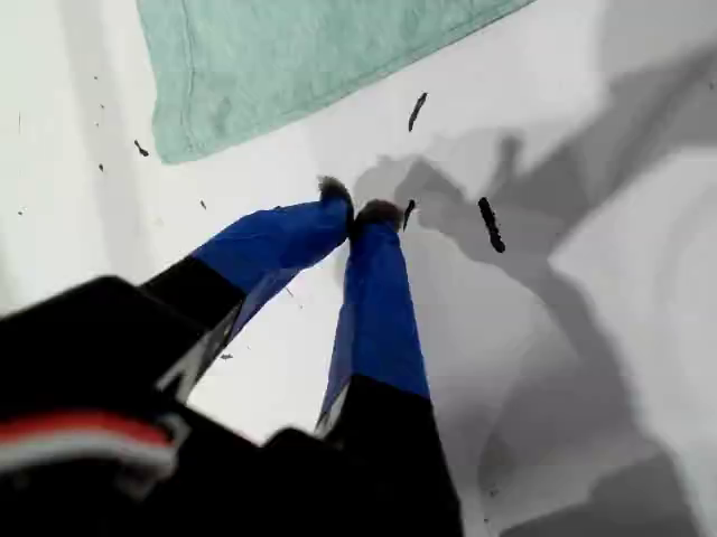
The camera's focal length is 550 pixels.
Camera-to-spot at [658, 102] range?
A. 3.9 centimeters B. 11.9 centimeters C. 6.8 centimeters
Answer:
B
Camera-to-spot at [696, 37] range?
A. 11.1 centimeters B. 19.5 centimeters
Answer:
A
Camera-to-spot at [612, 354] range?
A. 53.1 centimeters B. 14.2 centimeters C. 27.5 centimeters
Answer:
B
